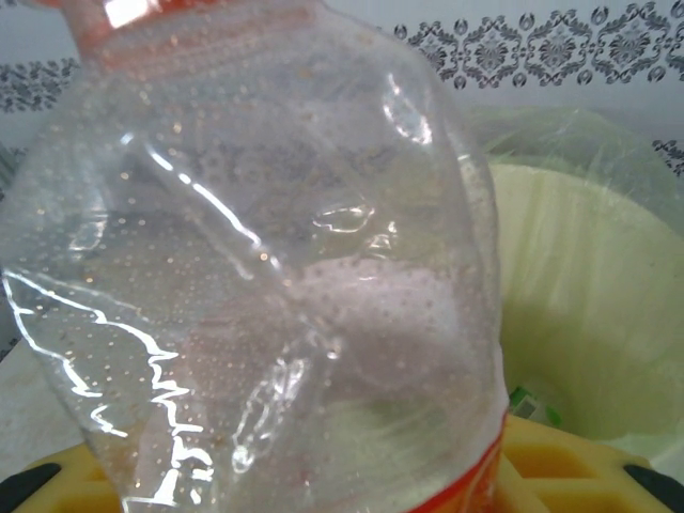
1. does the surface at (528,49) sit further than 20 cm away from the lens
yes
2. Could you estimate how far the surface at (94,470) is from the camera in centimetres?
6.3 cm
3. How distant is the surface at (507,175) from the surface at (30,131) in centimetres?
74.7 cm
4. Less than 3.4 cm from the camera: is that where the surface at (583,476) is?
no
5. Under 20 cm from the camera, the surface at (507,175)?
no
6. Can you tell if the surface at (512,310) is more than 100 cm away from the camera?
no
7. Quick check: how far is the surface at (528,49) from the surface at (583,476) in centimetres?
44.3 cm
